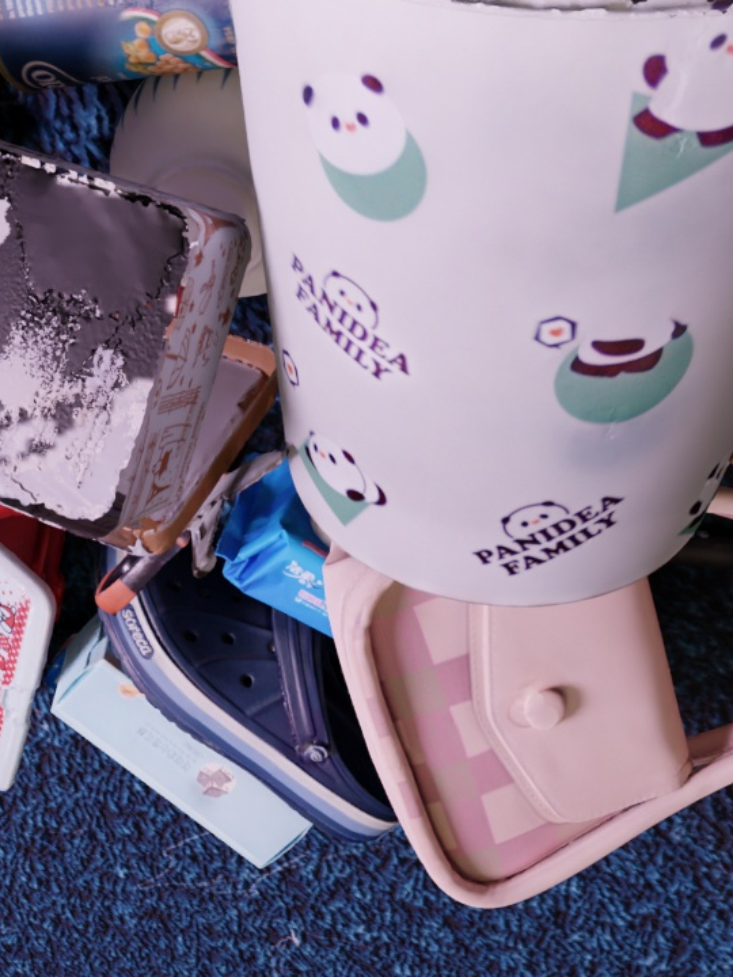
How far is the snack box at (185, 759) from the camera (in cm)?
76.6
